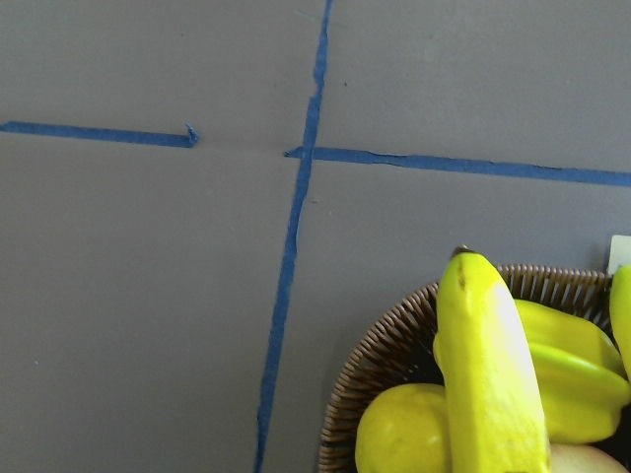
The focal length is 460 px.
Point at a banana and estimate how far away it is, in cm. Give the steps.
Location: (498, 434)
Edge pixels: (442, 367), (530, 357)
Apparent span = √((530 - 442)² + (367 - 357)²) = 89 px
Physical span ≈ 3.8 cm
Distance = focal length × physical span / apparent span = 460 × 3.8 / 89 = 19.6 cm
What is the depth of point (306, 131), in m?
0.347
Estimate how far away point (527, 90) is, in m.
0.331
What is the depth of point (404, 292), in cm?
31.5
